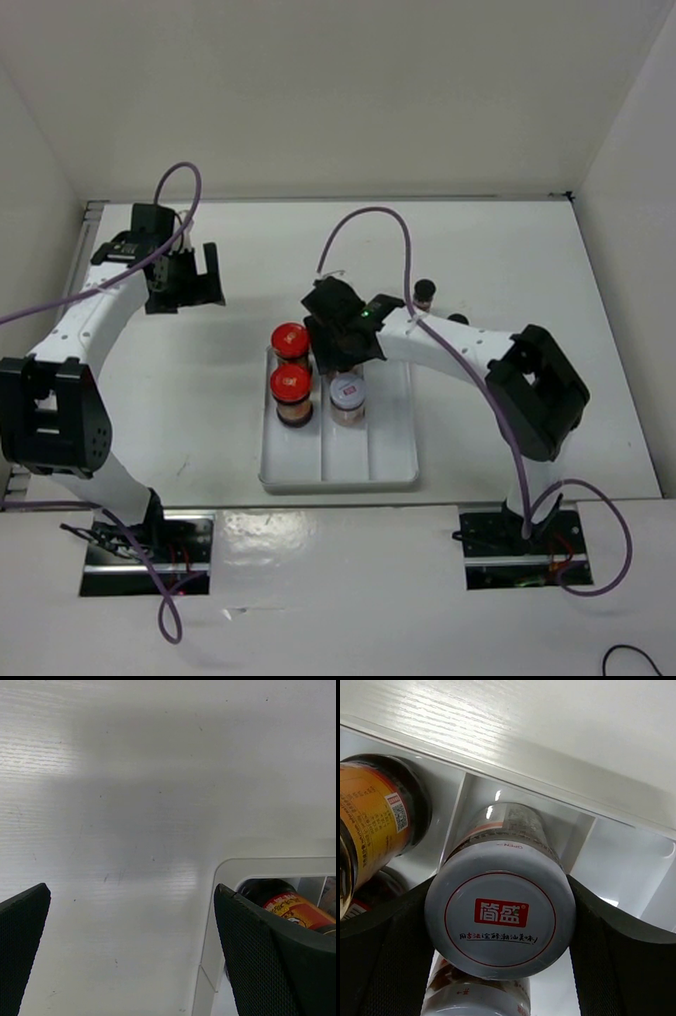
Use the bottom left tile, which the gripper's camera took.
Query: how much left or right till im lined up with the red-lidded jar located at (x=286, y=904)
Answer in a sentence.
Result: The left/right displacement of the red-lidded jar located at (x=286, y=904) relative to the tool tip is 0.138 meters to the right.
Query: How far is it, along the gripper's heading, from the fingertips to the red-lidded jar located at (x=286, y=904)? Answer in a sentence.
Result: The remaining forward travel before the fingers are even with the red-lidded jar located at (x=286, y=904) is 0.049 meters.
